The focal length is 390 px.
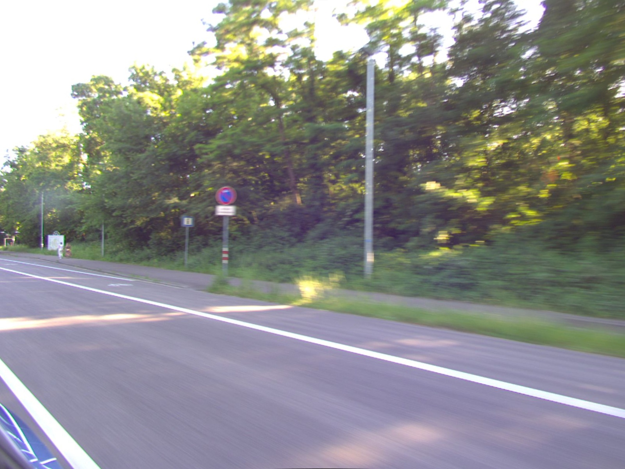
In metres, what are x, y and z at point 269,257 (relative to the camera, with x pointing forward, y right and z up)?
(17.94, -1.95, -1.01)

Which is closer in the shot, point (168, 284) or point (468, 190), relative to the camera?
point (468, 190)

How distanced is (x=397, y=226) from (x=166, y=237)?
17.6 metres

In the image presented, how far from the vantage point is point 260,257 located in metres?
19.0

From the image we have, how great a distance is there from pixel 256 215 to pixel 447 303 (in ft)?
44.5

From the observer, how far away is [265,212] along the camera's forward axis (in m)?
21.1

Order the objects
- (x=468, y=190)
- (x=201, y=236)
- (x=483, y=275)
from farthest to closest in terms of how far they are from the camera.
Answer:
(x=201, y=236) → (x=468, y=190) → (x=483, y=275)

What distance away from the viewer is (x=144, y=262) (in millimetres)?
29781

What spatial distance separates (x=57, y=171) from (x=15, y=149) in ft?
61.4

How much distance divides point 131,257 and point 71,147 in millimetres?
34735

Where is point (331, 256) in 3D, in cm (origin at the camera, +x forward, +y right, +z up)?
(1608, 77, -88)

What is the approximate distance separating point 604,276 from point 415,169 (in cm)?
887

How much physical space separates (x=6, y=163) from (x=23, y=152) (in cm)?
295

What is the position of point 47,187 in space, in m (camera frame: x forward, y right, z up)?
(51.49, -34.24, 5.94)

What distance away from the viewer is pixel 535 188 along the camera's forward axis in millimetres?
15809

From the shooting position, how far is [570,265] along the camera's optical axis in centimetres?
1098

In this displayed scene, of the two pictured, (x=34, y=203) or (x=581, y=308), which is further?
(x=34, y=203)

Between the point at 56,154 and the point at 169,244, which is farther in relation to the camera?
the point at 56,154

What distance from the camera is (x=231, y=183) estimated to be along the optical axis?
2117 centimetres

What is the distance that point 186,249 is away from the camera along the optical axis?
23.4 metres

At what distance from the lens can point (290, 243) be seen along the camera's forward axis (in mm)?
20113

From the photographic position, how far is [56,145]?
49.1 meters

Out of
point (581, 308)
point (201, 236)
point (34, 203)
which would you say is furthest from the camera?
point (34, 203)
